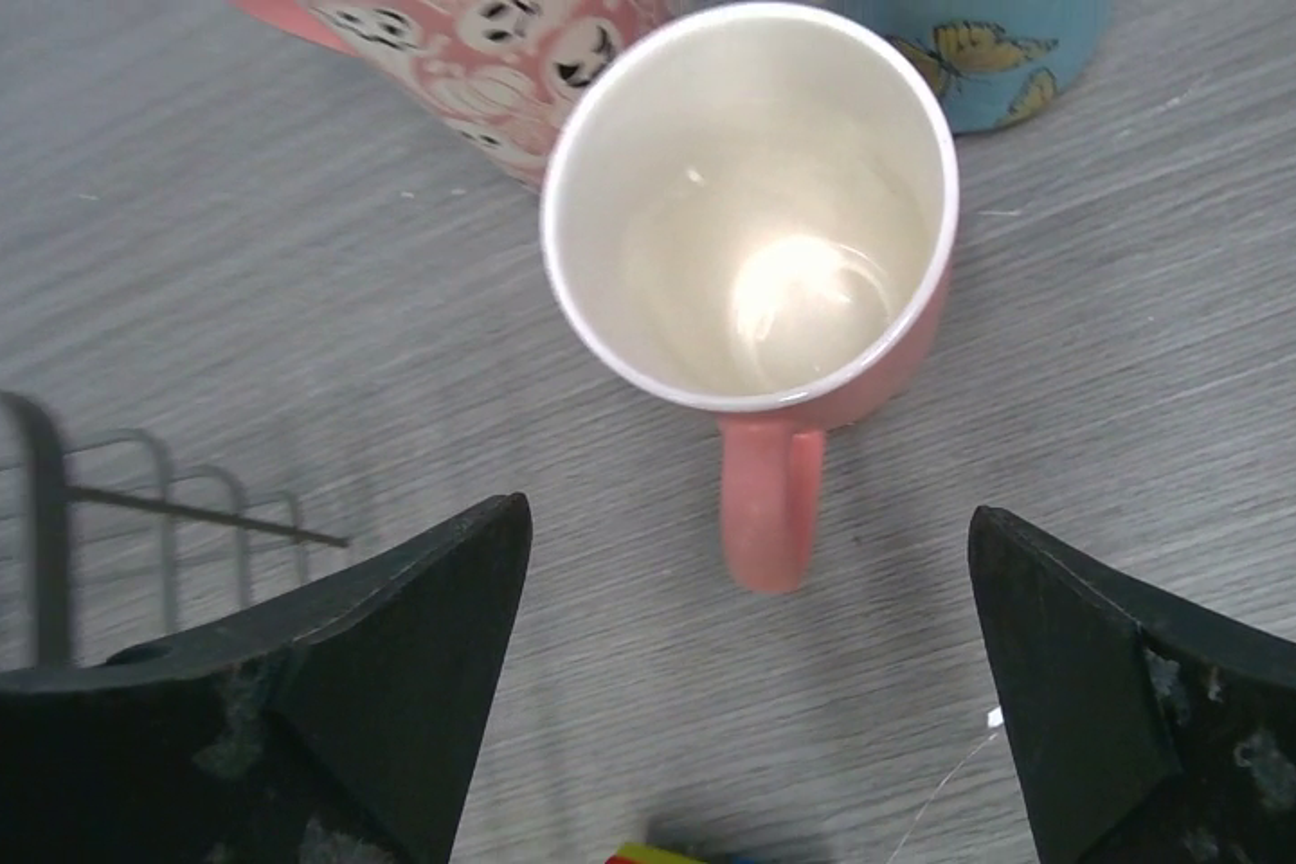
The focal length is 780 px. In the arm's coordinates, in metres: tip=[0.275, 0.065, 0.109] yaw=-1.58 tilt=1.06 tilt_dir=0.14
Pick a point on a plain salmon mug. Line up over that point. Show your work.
Plain salmon mug: pixel (751, 189)
Where the gripper would land: (749, 523)
Error right in the image ≈ -0.012 m
Error up in the image ≈ 0.092 m
Image right, in the arm's axes = (cos(yaw), sin(yaw)) = (cos(-1.58), sin(-1.58)) = (-0.009, -1.000)
Image up, in the arm's axes = (-sin(yaw), cos(yaw)) = (1.000, -0.009)
Move = error right × image right + error up × image up = -0.012 × (-0.009, -1.000) + 0.092 × (1.000, -0.009) = (0.092, 0.011) m
Goal = tip + move = (0.275, 0.065) + (0.092, 0.011) = (0.367, 0.076) m
Length of the move = √(0.092² + 0.011²) = 0.093 m
Lined up already (within 0.02 m)? 0.093 ≥ 0.02, so no
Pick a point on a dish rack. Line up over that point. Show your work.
Dish rack: pixel (51, 486)
Where the gripper would land: (749, 523)
Error right in the image ≈ -0.150 m
Error up in the image ≈ 0.008 m
Image right, in the arm's axes = (cos(yaw), sin(yaw)) = (cos(-1.58), sin(-1.58)) = (-0.009, -1.000)
Image up, in the arm's axes = (-sin(yaw), cos(yaw)) = (1.000, -0.009)
Move = error right × image right + error up × image up = -0.150 × (-0.009, -1.000) + 0.008 × (1.000, -0.009) = (0.009, 0.150) m
Goal = tip + move = (0.275, 0.065) + (0.009, 0.150) = (0.284, 0.215) m
Length of the move = √(0.009² + 0.150²) = 0.150 m
Lined up already (within 0.02 m)? 0.150 ≥ 0.02, so no
